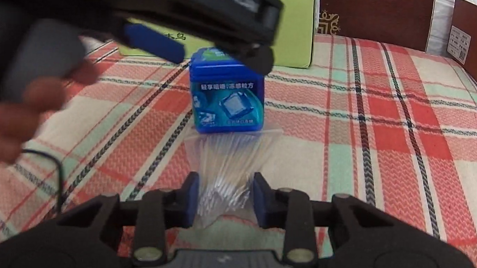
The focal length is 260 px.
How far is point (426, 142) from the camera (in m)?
0.179
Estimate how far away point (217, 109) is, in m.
0.195
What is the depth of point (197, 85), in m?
0.186
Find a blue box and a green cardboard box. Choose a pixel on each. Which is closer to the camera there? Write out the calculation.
Blue box: at (228, 92), depth: about 18.8 cm
Green cardboard box: at (292, 46), depth: about 28.1 cm
Compare the depths: 18.8 < 28.1
Closer to the camera: blue box
